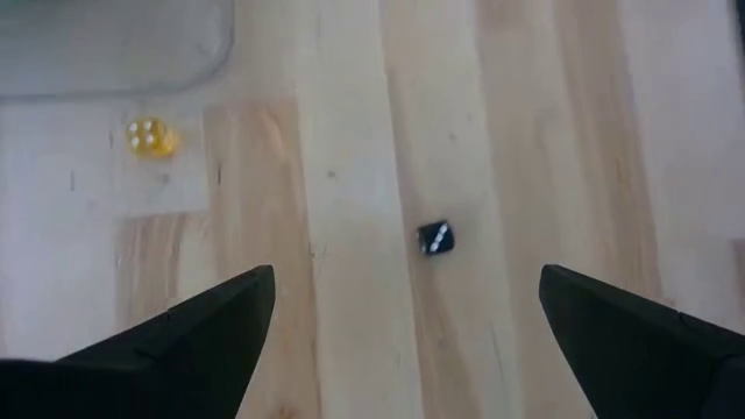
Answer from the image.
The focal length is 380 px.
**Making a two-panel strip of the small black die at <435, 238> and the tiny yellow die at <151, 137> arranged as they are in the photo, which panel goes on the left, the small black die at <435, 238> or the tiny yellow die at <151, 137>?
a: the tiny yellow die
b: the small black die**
a: the tiny yellow die

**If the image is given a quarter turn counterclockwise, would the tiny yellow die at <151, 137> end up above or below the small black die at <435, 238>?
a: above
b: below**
b: below

